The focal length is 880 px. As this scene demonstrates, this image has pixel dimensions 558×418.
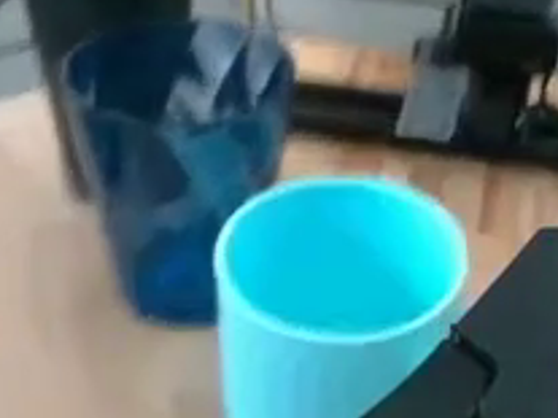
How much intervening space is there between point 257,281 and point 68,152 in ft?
0.619

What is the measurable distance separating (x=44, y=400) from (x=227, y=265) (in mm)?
122

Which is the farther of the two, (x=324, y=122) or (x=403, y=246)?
(x=324, y=122)

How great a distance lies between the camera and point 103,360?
39.6 centimetres

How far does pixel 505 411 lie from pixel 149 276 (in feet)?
1.104

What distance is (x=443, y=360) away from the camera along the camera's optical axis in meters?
0.072

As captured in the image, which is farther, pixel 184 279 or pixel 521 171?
pixel 521 171

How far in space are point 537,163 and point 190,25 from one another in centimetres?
44.7

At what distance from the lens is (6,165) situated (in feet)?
1.653

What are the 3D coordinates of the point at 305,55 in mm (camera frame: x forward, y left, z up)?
(890, -28, 155)

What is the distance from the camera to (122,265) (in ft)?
1.308

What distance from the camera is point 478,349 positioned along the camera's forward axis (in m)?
0.073

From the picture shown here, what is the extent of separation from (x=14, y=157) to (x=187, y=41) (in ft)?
0.506

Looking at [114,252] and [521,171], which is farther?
[521,171]

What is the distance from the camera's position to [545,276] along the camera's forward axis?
8.7cm

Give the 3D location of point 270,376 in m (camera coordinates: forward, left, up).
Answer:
(0.293, 0.001, -0.053)

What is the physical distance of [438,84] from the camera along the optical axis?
778 millimetres

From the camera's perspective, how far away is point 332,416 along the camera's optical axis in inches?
11.36

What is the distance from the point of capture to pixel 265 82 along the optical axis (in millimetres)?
372

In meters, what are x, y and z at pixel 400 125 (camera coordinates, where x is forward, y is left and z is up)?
(0.772, -0.107, 0.073)

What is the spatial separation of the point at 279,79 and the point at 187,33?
0.192ft
